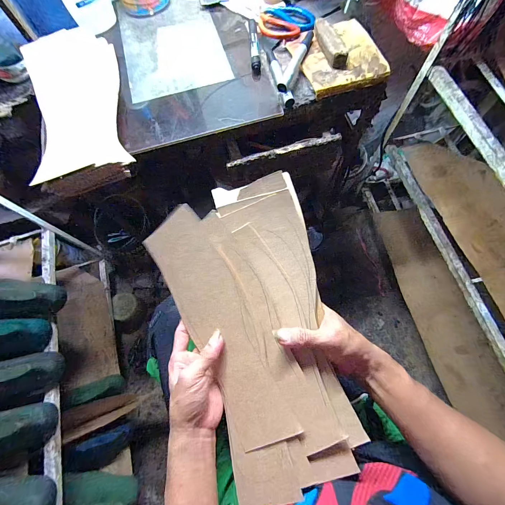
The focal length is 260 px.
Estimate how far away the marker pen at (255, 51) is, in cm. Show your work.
Edge pixels: (252, 19), (257, 76)
Physical size across the view: about 10.7 cm
Apparent size = sqrt((257 - 252)^2 + (76 - 19)^2) = 57 px
Distance = focal length * physical size / apparent size = 260 * 10.7 / 57 = 48.8 cm
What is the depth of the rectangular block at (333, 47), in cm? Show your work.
Edge pixels: (317, 19), (345, 69)
Physical size across the view: about 9.9 cm
Apparent size = sqrt((345 - 317)^2 + (69 - 19)^2) = 57 px
Distance = focal length * physical size / apparent size = 260 * 9.9 / 57 = 45.2 cm
